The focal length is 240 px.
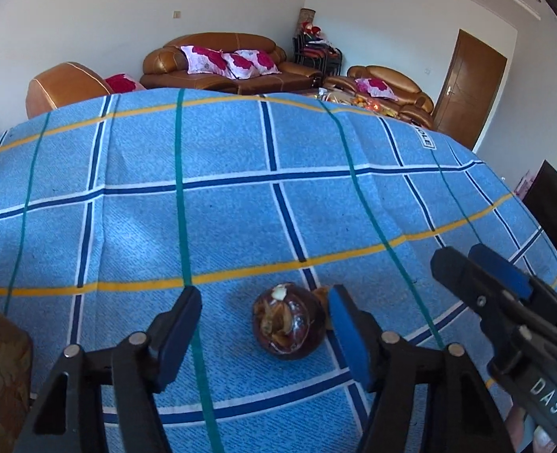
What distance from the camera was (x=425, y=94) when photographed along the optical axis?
2.707m

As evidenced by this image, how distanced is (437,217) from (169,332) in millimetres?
266

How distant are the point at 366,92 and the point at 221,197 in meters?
3.180

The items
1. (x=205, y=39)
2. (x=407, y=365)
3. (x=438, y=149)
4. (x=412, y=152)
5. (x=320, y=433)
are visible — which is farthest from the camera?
(x=205, y=39)

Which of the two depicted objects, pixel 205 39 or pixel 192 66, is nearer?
pixel 192 66

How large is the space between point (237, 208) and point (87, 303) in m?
0.127

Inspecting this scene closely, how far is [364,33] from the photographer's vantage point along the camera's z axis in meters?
2.750

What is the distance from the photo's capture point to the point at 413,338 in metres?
0.134

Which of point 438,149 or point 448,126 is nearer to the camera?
point 438,149

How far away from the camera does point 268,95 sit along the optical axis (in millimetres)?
214

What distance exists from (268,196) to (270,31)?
12.416ft

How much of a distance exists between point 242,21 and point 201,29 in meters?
0.666

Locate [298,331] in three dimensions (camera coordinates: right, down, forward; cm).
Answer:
(1.0, 4.8, 10.4)

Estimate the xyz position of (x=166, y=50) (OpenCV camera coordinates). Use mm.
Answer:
(-1027, -1694, 1663)

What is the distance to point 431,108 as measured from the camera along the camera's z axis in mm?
2742

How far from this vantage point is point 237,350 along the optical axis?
11.6 cm

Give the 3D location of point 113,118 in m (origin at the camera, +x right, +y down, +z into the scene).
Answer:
(-0.149, -0.100, 0.167)

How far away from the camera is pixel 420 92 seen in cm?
269.5

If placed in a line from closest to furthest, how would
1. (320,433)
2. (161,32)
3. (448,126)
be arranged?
(320,433) < (161,32) < (448,126)

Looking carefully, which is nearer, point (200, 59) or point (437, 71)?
point (200, 59)

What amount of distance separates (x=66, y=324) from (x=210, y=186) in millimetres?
146

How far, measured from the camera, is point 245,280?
5.77 inches

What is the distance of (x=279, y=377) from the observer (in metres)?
0.110
